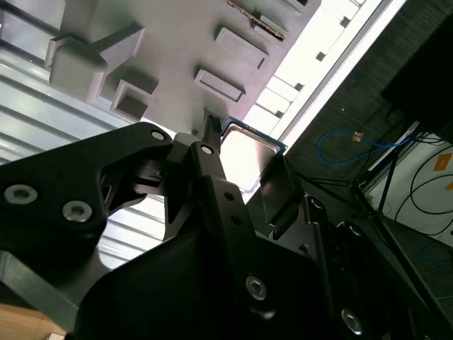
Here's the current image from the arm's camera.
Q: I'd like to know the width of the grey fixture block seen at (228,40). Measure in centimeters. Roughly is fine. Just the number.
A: 2
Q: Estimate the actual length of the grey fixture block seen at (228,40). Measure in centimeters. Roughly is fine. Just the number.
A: 5
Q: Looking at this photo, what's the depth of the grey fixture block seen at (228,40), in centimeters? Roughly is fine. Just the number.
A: 28
